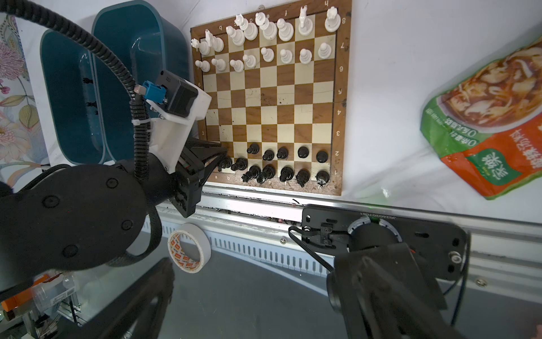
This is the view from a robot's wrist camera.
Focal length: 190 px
Prompt: If the camera were level and pointing due south, would the snack bag at (480, 121) be toward the east or west?
Response: West

Prompt: Which way should the camera pan to bring the tape roll to the centre of the view, right or left?
Response: Left

